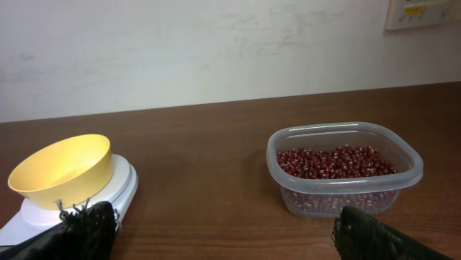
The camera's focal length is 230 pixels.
Q1. is the gripper right of the white scale @ column 34, row 219
(yes/no)
A1. yes

Q2. Is the pale yellow bowl @ column 70, row 159 sitting left or right of the fingertips?
A2. left

Q3. How far past the fingertips, in the pointing direction, is the white scale @ column 34, row 219?
A3. 14.2 centimetres

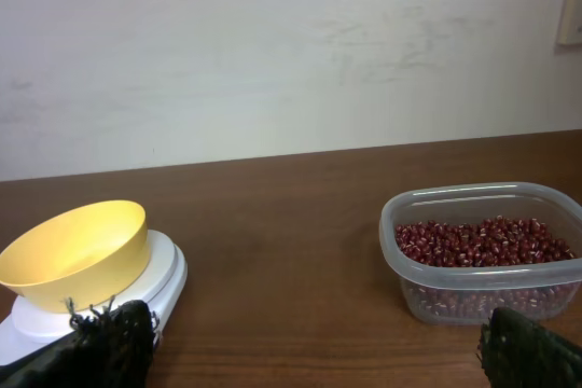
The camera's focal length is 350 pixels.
Q4. is the gripper right of the white scale @ column 31, row 328
(yes/no)
A4. yes

Q5. Is the pale yellow bowl @ column 104, row 235 sitting left or right of the fingertips?
A5. left

Q6. How far past the fingertips, in the pointing direction, is the pale yellow bowl @ column 104, row 235?
A6. 23.9 centimetres

